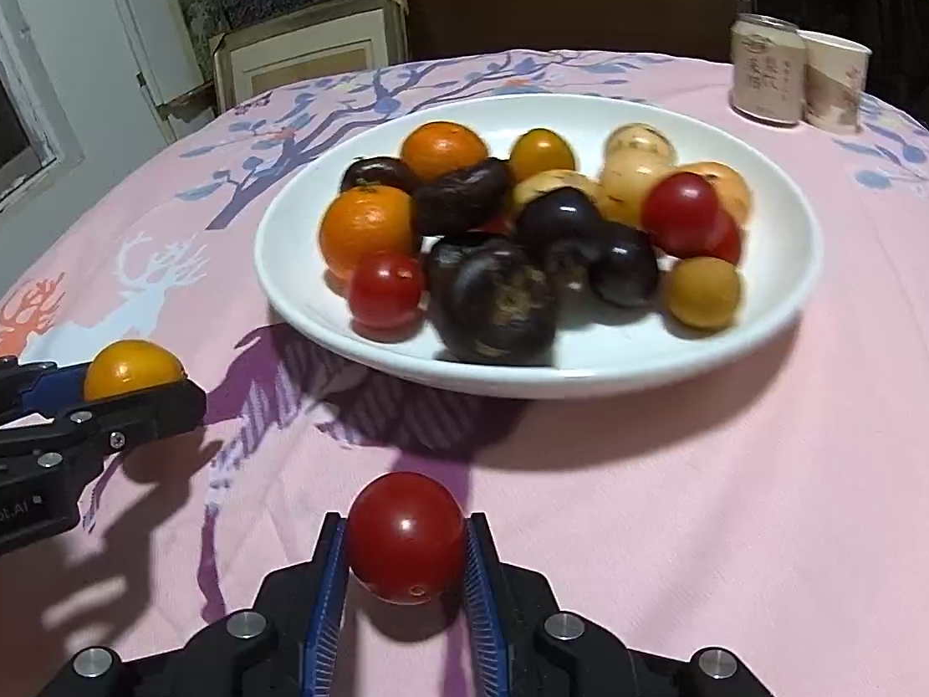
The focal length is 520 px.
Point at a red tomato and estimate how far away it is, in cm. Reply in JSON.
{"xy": [405, 544], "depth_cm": 10.7}
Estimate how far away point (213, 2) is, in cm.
124.3
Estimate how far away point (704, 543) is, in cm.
12.5
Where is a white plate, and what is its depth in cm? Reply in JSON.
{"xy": [782, 230], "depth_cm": 17.5}
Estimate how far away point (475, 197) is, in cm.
17.5
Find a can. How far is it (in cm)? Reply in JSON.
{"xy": [768, 45], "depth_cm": 25.3}
